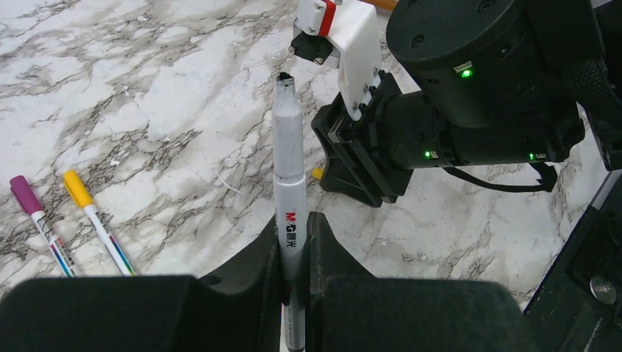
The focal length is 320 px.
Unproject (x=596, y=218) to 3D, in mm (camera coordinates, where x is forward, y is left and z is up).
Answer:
(389, -350, -47)

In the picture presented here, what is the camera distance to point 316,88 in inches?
15.83

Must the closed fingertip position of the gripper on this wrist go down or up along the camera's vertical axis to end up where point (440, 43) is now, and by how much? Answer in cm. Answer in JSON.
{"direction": "up", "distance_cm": 7.3}

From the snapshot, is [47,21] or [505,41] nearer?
[505,41]

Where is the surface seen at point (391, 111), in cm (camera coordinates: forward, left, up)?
(22.7, -5.5, 4.9)

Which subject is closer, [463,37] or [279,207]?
[279,207]

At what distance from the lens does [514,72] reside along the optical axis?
0.134 metres

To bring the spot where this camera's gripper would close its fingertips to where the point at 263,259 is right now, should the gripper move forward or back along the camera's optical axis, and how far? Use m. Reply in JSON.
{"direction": "back", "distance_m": 0.061}

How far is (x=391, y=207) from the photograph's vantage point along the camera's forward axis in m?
0.353

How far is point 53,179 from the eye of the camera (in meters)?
0.305

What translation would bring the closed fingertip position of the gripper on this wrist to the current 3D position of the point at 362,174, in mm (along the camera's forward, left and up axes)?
(109, -47, 23)

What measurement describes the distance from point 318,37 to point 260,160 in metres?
0.177

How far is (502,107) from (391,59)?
12.86 inches

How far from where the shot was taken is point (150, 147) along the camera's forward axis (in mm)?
334

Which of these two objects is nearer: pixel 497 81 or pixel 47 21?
pixel 497 81

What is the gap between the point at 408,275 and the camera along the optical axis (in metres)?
0.326

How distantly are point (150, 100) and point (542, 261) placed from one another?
1.574 ft

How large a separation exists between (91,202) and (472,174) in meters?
0.415

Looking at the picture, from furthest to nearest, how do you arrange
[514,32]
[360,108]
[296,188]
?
[360,108] → [514,32] → [296,188]

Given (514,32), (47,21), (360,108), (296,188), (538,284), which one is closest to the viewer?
(296,188)

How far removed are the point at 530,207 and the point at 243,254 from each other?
408mm

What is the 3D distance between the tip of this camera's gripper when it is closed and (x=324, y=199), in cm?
19.5

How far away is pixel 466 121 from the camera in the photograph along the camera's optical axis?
161 millimetres

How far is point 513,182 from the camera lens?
1.292ft

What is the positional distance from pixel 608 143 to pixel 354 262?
152mm

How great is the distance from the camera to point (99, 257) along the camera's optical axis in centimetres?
28.5

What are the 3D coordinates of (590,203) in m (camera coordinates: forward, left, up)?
(0.401, -0.353, -0.030)
